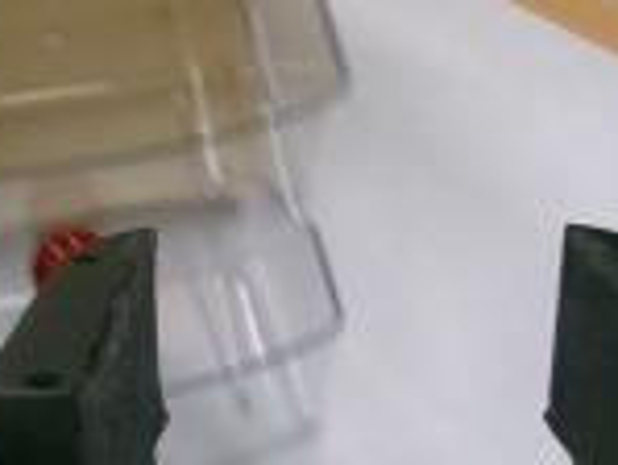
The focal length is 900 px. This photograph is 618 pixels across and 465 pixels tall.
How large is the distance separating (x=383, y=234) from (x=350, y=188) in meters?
0.029

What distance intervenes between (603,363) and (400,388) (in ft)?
0.653

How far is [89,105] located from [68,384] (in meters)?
0.321

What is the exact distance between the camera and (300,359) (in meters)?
0.293

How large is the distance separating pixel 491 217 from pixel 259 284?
96mm

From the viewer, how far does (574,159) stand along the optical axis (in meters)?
0.376

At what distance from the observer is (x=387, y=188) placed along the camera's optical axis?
36.0 centimetres

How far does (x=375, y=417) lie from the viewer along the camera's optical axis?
27.9 cm

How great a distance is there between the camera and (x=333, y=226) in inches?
13.50

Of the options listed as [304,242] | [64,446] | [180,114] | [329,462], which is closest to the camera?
[64,446]

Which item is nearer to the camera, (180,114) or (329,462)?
(329,462)

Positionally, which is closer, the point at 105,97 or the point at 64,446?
the point at 64,446

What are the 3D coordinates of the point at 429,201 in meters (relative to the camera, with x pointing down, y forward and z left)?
(-0.012, 0.355, -0.047)

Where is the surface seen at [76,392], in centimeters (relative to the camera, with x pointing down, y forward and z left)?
(1.3, 7.0, 1.8)

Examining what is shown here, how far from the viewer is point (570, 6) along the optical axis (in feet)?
1.681

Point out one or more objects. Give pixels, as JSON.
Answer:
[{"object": "clear cover", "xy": [31, 151]}]

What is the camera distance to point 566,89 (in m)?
0.416

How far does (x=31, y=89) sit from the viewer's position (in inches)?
14.71
